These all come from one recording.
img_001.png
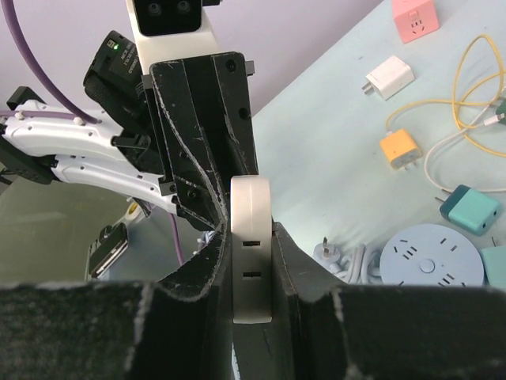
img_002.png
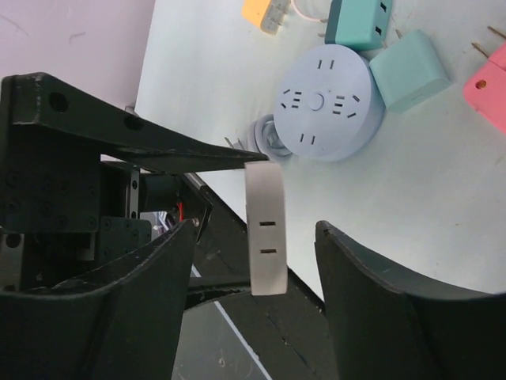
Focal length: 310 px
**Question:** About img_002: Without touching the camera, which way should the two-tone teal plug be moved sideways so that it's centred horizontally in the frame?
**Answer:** left

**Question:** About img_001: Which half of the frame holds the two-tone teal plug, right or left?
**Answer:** right

